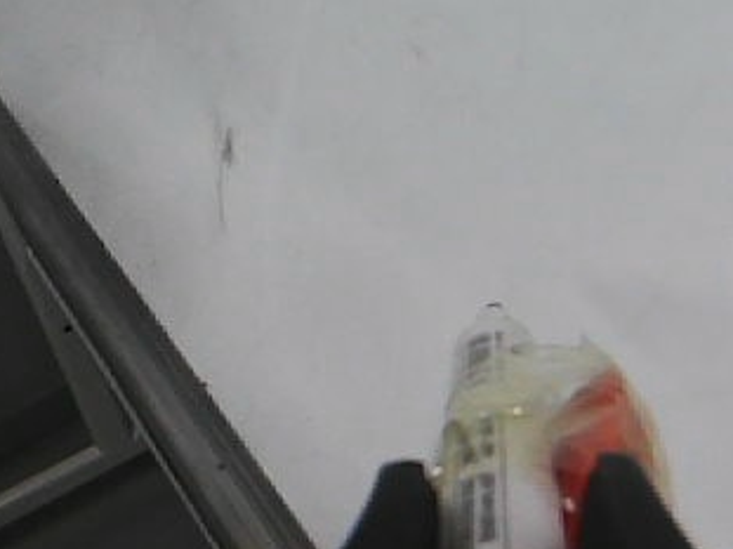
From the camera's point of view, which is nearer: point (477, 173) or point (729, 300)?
Point (729, 300).

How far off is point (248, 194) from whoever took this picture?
33.1 centimeters.

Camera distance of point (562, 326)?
25.0 centimeters.

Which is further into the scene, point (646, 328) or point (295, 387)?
Point (295, 387).

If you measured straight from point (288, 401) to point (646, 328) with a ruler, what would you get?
10.9 centimeters.

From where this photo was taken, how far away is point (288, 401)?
30.8 centimeters.

